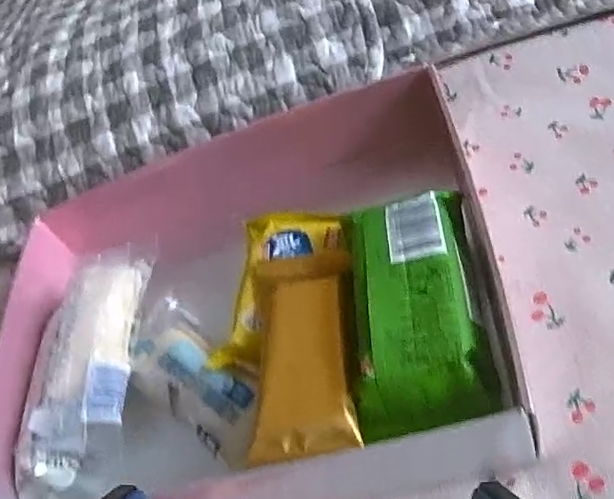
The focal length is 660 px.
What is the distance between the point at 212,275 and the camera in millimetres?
350

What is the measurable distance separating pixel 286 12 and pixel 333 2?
0.095 feet

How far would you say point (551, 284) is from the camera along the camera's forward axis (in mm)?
269

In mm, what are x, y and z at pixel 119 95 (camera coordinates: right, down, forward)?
(-118, -100, 405)

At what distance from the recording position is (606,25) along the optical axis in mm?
335

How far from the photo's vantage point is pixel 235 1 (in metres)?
0.40

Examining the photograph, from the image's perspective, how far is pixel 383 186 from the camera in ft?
1.11

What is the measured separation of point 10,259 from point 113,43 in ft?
0.54

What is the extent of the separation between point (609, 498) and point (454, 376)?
7.2cm

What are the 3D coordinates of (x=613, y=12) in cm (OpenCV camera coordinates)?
(17.5, -14.2, 33.9)

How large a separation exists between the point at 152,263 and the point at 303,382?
0.14 metres

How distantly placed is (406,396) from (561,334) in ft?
0.25

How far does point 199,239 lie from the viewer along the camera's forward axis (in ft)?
1.21

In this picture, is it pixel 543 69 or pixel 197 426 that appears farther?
pixel 543 69

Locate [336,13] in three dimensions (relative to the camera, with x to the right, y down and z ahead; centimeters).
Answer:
(1.7, -13.7, 36.8)

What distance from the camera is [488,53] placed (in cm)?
35.4

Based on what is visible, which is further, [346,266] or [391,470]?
[346,266]

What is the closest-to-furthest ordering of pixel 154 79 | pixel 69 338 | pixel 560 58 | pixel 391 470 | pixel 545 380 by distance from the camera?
pixel 391 470 → pixel 545 380 → pixel 69 338 → pixel 560 58 → pixel 154 79

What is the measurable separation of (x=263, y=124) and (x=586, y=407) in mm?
211

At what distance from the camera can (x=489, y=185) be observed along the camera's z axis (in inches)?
12.53

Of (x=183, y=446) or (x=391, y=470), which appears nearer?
(x=391, y=470)

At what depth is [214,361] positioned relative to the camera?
10.88 inches

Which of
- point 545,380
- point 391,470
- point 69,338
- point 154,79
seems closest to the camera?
point 391,470
